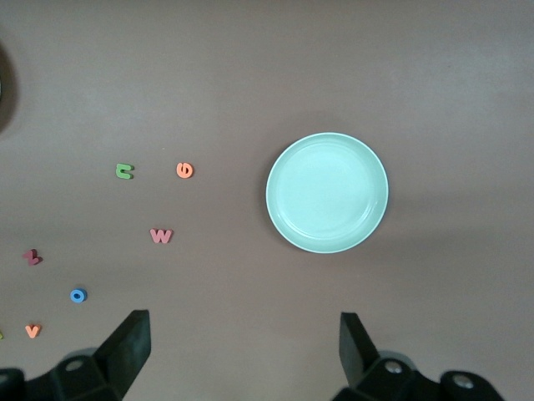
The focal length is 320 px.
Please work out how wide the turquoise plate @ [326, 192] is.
19.6 cm
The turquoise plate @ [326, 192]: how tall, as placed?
2.1 cm
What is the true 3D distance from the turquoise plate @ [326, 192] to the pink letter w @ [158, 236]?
29.6 cm
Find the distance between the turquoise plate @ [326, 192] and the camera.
54.1 cm
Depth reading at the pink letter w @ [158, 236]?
55.6 cm
